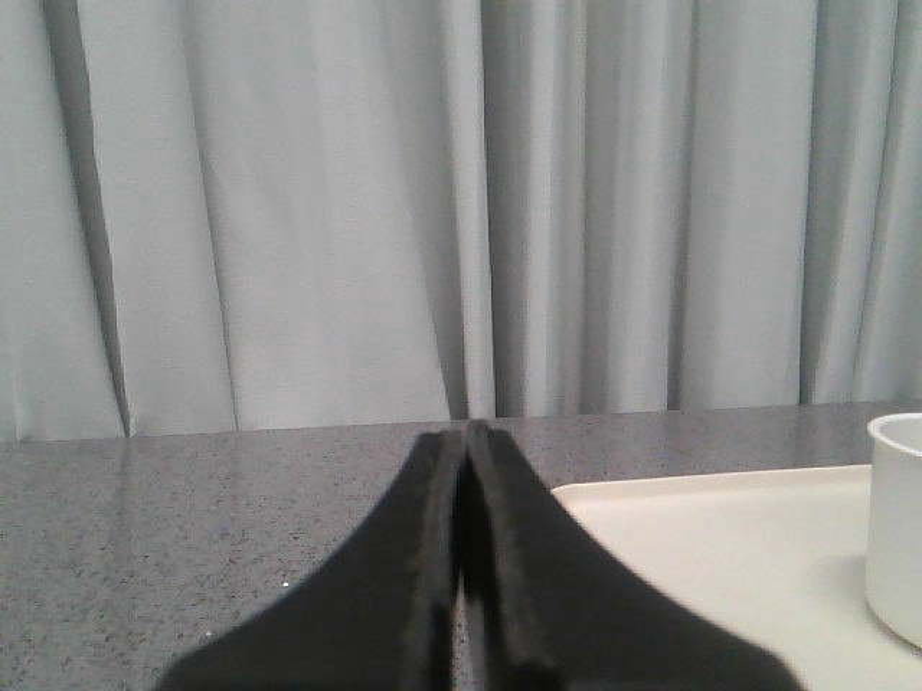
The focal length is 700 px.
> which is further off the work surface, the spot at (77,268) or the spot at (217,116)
the spot at (217,116)
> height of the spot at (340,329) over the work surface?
approx. 88 millimetres
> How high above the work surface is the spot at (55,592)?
approx. 0 millimetres
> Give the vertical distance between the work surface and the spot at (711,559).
approx. 0 millimetres
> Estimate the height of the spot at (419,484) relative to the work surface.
approx. 152 millimetres
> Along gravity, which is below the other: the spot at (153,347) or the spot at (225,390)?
the spot at (225,390)
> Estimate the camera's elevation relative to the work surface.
approx. 190 millimetres
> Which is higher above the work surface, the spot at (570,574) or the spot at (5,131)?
the spot at (5,131)
